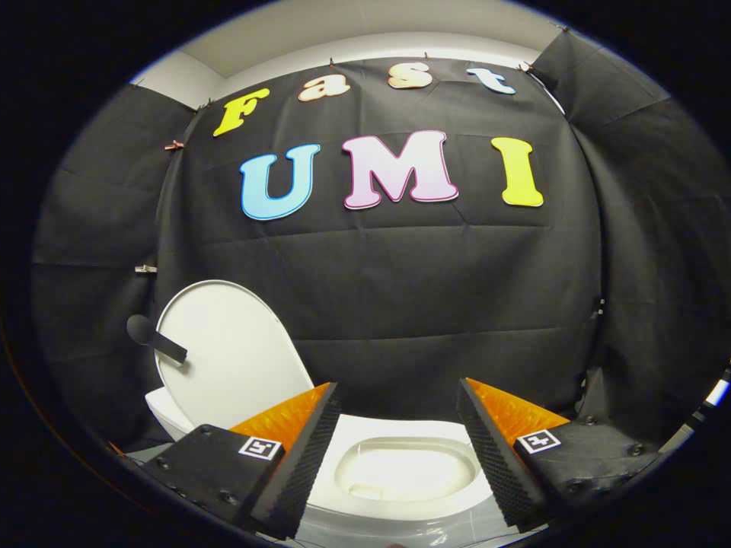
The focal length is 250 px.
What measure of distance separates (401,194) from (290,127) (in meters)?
0.58

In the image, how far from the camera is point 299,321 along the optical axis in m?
0.78

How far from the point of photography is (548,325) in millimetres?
666

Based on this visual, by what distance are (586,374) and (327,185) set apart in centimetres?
132.0

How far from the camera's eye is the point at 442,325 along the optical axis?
0.72 meters

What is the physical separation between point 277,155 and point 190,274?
0.63 meters

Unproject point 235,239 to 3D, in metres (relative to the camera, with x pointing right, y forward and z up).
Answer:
(-0.475, 0.815, 0.146)

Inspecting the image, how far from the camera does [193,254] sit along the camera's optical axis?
0.84 metres

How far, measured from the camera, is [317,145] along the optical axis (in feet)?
2.60

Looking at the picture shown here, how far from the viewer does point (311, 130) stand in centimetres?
79.8

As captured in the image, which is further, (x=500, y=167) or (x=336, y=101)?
(x=336, y=101)

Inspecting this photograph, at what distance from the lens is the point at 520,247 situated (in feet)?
2.27

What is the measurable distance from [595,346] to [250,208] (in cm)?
145.6

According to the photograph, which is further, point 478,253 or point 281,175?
point 281,175

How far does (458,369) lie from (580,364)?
0.54 metres

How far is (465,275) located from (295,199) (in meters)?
0.63

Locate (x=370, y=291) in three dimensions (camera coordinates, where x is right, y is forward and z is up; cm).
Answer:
(1.4, 75.3, -5.9)

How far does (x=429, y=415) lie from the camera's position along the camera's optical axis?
0.72m

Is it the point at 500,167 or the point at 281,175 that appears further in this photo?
the point at 281,175

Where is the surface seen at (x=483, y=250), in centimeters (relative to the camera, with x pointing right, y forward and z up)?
(36.2, 71.0, 8.6)

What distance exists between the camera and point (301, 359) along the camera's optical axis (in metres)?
0.77
